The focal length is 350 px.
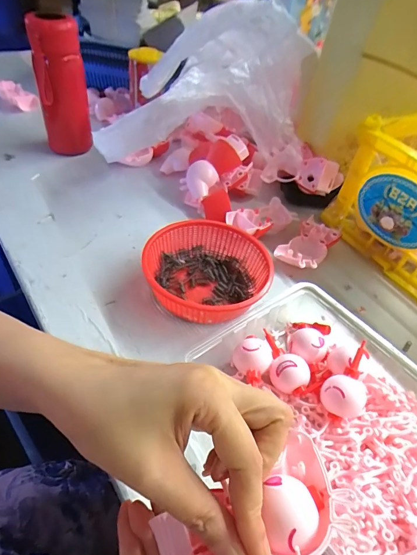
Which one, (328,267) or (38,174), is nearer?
(328,267)

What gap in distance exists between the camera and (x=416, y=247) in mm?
419

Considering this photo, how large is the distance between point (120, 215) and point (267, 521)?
0.41m

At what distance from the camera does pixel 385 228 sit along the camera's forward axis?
0.45m

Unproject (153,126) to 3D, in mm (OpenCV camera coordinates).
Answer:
(-74, -199, 470)

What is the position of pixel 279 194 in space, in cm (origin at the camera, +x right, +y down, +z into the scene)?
(10.8, -12.7, 54.4)

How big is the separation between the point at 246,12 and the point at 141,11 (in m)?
0.43

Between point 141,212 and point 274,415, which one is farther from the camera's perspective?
point 141,212

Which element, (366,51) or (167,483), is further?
(366,51)

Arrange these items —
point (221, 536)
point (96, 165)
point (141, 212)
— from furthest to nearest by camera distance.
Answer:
1. point (96, 165)
2. point (141, 212)
3. point (221, 536)

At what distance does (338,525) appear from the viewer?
167 mm

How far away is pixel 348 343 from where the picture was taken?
0.34 meters

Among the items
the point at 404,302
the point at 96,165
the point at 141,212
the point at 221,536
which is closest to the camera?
the point at 221,536

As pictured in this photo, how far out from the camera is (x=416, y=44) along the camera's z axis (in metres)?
0.44

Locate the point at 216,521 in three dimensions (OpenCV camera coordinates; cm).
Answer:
(0.4, 11.2, 15.6)

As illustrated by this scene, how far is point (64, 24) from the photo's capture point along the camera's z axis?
1.616ft

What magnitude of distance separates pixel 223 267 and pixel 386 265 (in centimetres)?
21.9

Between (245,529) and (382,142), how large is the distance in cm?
42.5

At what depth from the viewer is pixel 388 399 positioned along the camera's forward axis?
29.8 centimetres

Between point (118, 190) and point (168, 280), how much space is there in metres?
0.21

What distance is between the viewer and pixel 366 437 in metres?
0.28

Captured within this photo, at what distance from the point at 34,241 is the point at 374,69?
18.86 inches

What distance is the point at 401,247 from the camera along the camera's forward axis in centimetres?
43.7
